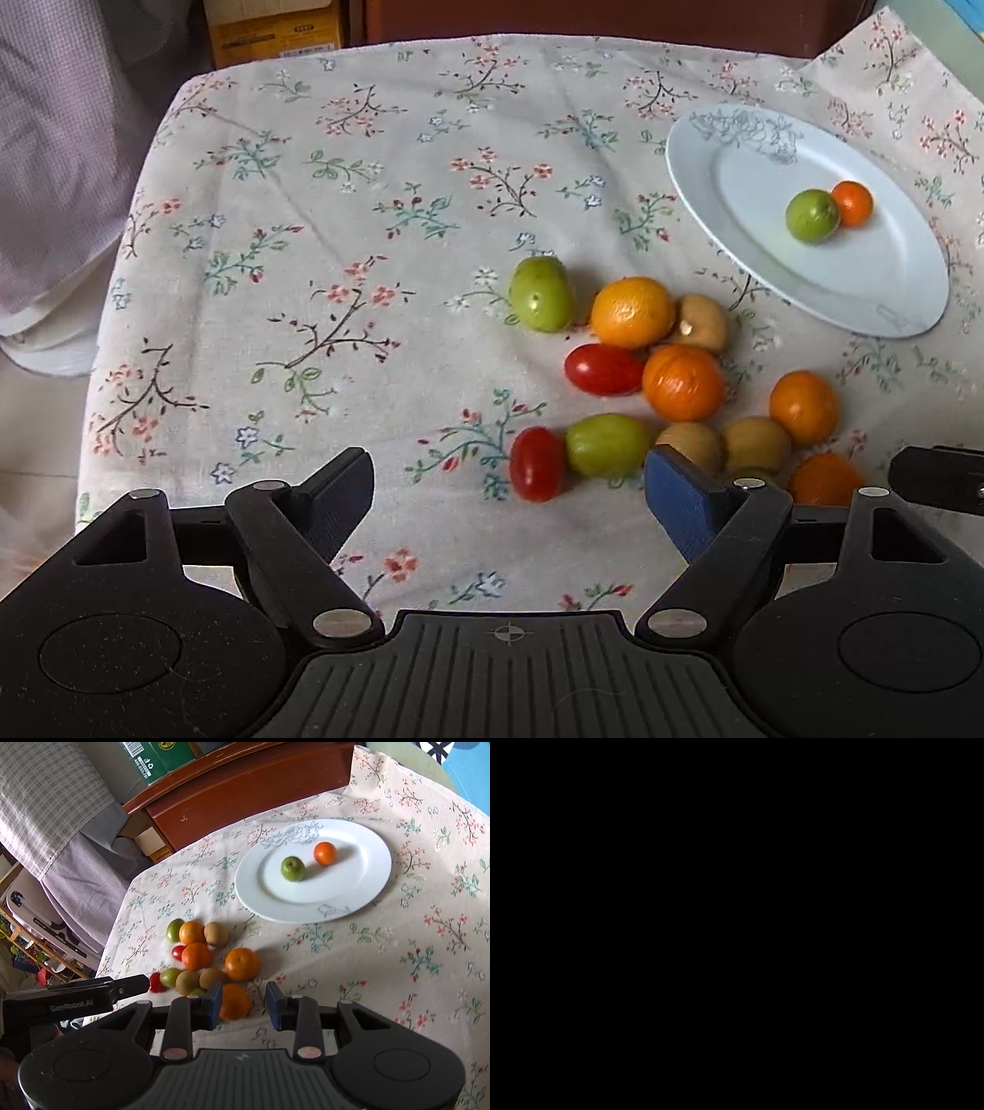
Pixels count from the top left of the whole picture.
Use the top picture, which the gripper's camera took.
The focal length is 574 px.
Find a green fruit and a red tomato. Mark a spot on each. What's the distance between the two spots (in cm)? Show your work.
Green fruit: pixel (606, 443), depth ~ 19.2 cm
Red tomato: pixel (538, 464), depth ~ 18.7 cm
Difference in the image plane ~ 2.5 cm
Depth difference = 19.2 - 18.7 = 0.5 cm
Total distance = sqrt(difference in the image plane**2 + depth difference**2) = sqrt(2.5**2 + 0.5**2) = 2.5 cm
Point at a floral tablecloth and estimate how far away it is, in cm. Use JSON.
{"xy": [326, 220], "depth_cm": 26.7}
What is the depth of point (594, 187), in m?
0.300
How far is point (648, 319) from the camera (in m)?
0.220
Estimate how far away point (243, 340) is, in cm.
21.9
